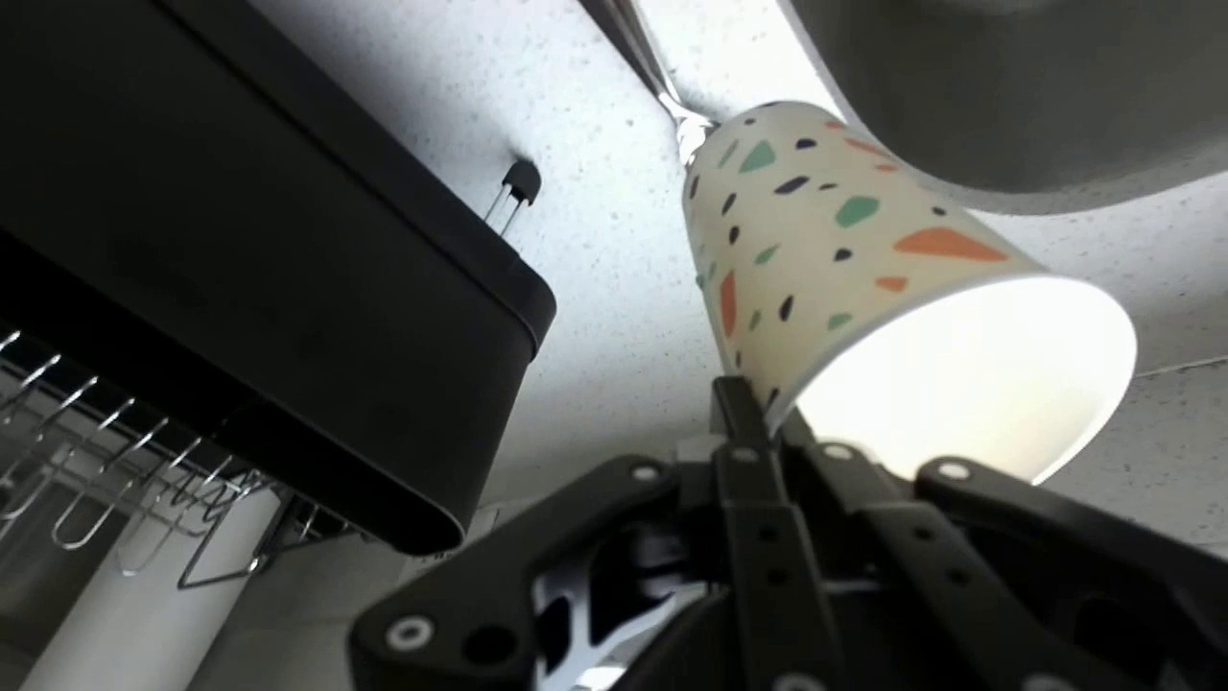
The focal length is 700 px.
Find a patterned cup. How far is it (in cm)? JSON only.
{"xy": [940, 351], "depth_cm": 19.4}
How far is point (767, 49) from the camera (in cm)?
30.5
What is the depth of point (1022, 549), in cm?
10.9
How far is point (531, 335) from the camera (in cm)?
33.8
